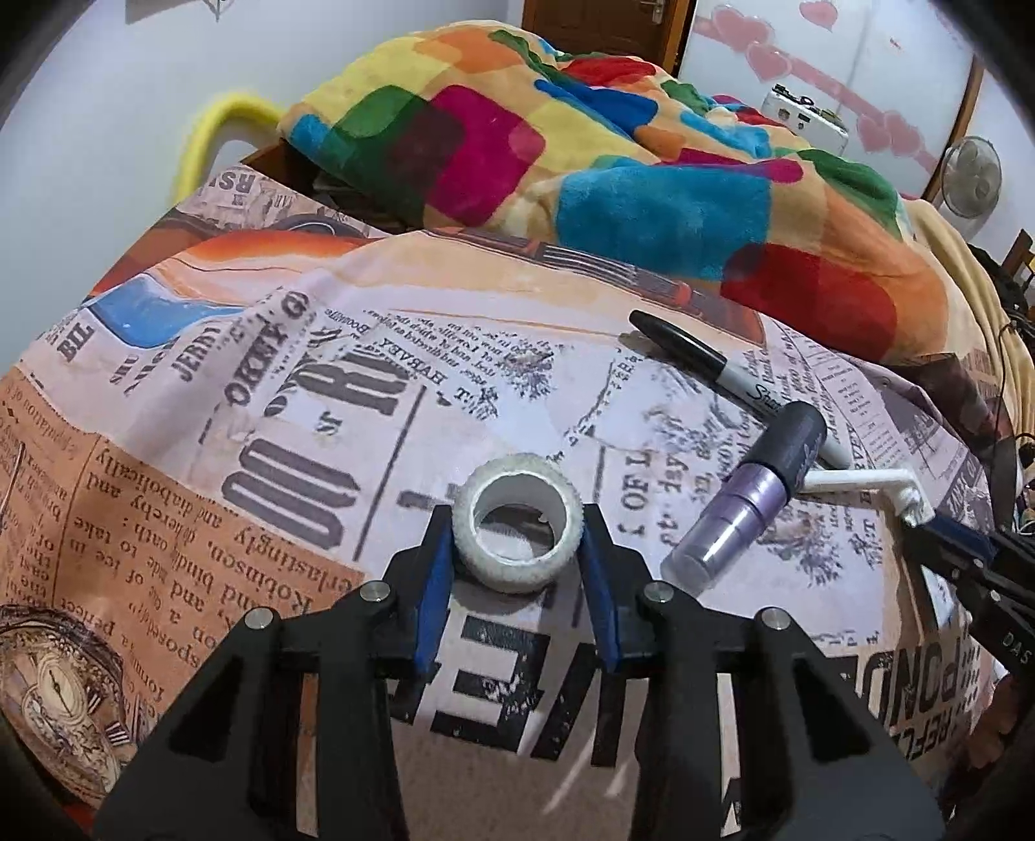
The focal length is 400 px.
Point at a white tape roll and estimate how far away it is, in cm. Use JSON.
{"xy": [526, 480], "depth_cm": 11.5}
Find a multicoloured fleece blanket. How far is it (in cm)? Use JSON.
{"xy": [465, 123], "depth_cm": 32.2}
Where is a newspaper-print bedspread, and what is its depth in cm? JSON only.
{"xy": [257, 413], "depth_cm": 14.3}
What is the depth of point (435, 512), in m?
0.114
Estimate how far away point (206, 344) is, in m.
0.143
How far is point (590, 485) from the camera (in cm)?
13.8
